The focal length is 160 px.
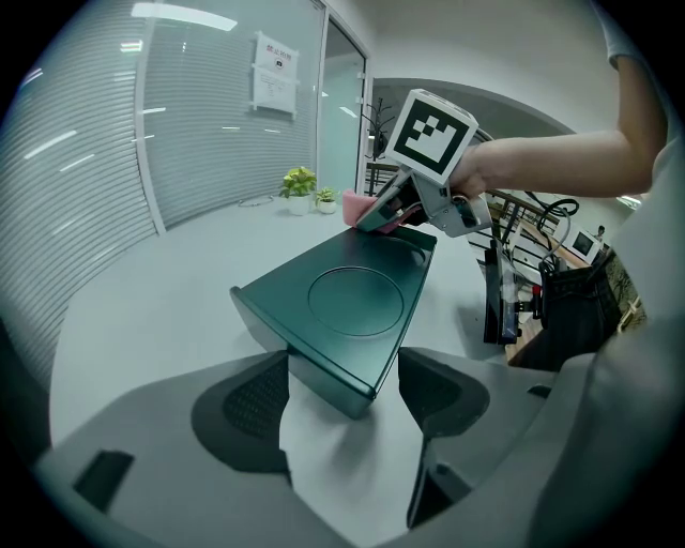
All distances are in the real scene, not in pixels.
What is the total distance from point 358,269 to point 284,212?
51.5 centimetres

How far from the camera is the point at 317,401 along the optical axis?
0.388 feet

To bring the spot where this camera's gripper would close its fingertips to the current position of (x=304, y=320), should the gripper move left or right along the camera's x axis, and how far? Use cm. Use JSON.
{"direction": "left", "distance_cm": 3.2}

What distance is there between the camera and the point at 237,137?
0.54m

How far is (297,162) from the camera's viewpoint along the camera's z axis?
3.064 feet

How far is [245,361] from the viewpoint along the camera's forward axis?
0.202 feet

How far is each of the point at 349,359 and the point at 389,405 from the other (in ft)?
0.29

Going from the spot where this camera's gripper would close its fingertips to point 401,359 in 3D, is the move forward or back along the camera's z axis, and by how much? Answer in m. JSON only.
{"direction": "back", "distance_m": 0.030}

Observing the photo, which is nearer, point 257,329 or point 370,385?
point 370,385

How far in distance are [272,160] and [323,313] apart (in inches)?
40.16

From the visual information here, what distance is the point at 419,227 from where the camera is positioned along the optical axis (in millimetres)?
485

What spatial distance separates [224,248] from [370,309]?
0.37m

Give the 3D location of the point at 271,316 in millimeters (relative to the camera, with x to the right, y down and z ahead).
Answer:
(-54, 34, 116)

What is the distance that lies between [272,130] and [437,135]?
997 millimetres

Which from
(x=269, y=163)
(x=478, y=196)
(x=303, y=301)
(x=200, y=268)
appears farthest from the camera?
(x=269, y=163)

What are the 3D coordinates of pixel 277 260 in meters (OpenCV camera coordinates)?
(-0.122, -0.022, 0.292)

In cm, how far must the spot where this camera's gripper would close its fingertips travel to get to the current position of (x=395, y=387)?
7.3

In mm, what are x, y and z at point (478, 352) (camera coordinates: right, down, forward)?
(170, 100, 154)

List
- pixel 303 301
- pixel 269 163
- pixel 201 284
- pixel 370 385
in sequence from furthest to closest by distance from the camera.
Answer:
1. pixel 269 163
2. pixel 201 284
3. pixel 303 301
4. pixel 370 385

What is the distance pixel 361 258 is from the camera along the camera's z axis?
0.14 metres

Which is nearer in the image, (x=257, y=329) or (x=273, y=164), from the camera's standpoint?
(x=257, y=329)

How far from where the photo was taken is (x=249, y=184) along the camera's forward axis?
0.72m

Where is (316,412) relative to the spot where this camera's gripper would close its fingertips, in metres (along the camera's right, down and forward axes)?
(-0.030, 0.066, 0.001)

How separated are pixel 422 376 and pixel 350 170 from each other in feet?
6.80

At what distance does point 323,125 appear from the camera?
3.502 ft

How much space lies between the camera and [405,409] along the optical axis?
11.3 cm

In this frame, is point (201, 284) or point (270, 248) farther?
point (270, 248)
